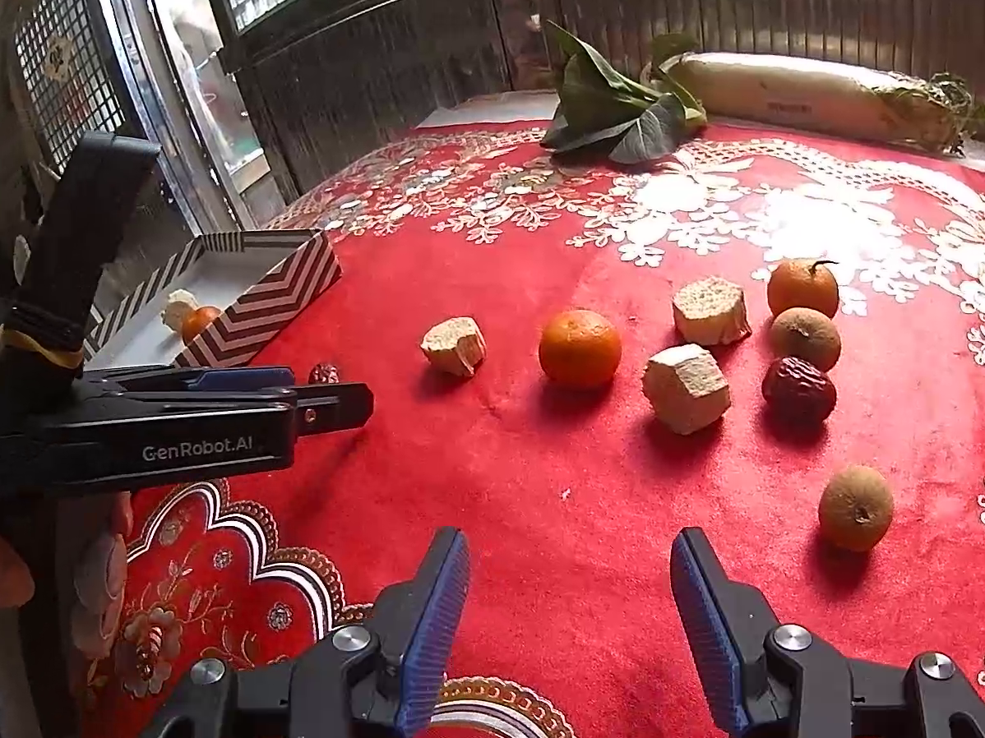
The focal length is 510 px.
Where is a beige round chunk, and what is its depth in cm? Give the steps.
Position in the image: (687, 390)
Opposite edges: (666, 349), (705, 427)
Apparent span = √((705 − 666)² + (427 − 349)²) = 87 px
Physical span ≈ 2.9 cm
Distance from the camera = focal length × physical span / apparent span = 510 × 2.9 / 87 = 17.0 cm
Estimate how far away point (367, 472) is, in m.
0.19
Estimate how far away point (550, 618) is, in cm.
14.0
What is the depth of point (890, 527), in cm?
13.6
